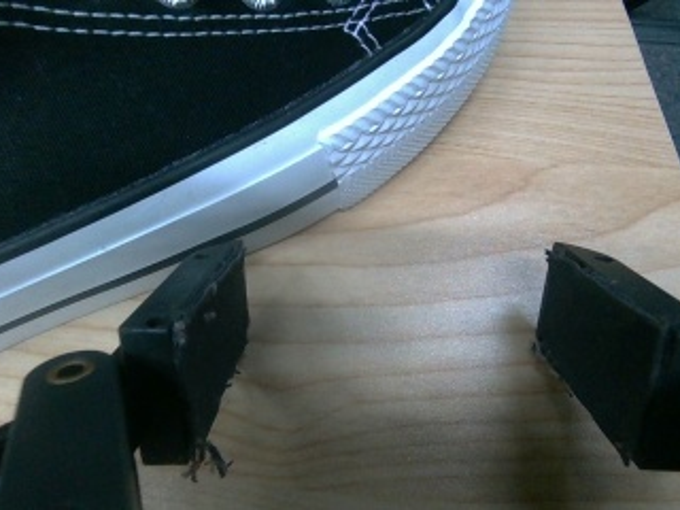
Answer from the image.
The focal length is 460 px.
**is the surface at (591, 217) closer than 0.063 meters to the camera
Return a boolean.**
false

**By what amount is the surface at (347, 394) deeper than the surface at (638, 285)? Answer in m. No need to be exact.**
0.03 meters

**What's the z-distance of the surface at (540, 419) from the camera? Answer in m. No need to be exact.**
0.10 meters

